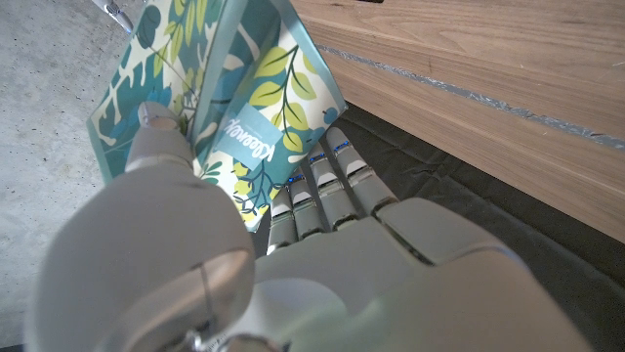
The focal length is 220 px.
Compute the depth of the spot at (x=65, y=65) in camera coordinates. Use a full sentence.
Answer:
Along the camera's viewing axis, the spot at (x=65, y=65) is 25 inches out.
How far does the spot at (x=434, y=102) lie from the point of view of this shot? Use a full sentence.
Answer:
From where the picture was taken, the spot at (x=434, y=102) is about 16 inches away.
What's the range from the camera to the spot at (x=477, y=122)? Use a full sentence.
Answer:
Measured from the camera, the spot at (x=477, y=122) is 14 inches away.
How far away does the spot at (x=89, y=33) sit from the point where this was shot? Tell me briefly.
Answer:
The depth of the spot at (x=89, y=33) is 25 inches.
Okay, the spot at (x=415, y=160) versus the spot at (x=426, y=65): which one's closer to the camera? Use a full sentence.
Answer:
Comparing the spot at (x=415, y=160) and the spot at (x=426, y=65), the smaller distance from the camera belongs to the spot at (x=426, y=65).
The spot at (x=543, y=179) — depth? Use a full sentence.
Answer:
The distance between the lens and the spot at (x=543, y=179) is 15 inches.
